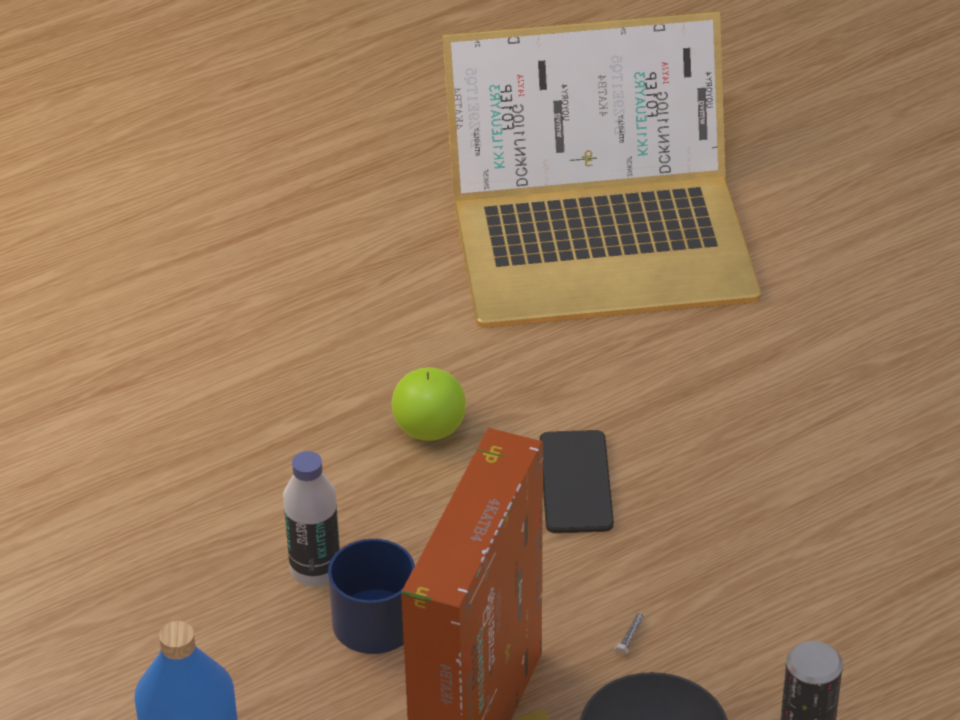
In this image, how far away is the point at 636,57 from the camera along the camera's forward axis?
3.175 meters

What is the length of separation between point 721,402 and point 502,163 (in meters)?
0.439

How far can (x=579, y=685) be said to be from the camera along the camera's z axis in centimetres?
266.5

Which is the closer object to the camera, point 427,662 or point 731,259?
point 427,662

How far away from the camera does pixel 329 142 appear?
3.313 metres

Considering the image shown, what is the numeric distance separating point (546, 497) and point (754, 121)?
0.713 meters

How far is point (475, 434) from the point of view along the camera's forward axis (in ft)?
9.612

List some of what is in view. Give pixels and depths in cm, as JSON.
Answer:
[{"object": "box", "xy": [479, 590], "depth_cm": 239.4}, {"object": "laptop", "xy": [593, 170], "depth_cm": 321.4}]

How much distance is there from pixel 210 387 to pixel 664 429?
0.509 m

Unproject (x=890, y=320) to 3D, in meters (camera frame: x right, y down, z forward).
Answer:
(0.470, -0.045, 3.059)

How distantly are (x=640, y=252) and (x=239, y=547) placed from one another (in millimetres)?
635

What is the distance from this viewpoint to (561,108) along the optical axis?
3.185 m

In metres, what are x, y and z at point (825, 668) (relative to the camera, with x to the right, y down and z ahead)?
(0.323, 0.289, 2.502)

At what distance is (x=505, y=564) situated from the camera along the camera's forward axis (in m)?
2.464

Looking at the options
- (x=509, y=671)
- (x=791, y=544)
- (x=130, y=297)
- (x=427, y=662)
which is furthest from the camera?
(x=130, y=297)

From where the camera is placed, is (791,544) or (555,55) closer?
(791,544)

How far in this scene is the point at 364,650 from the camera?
2.696 m

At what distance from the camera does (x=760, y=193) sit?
323.0cm
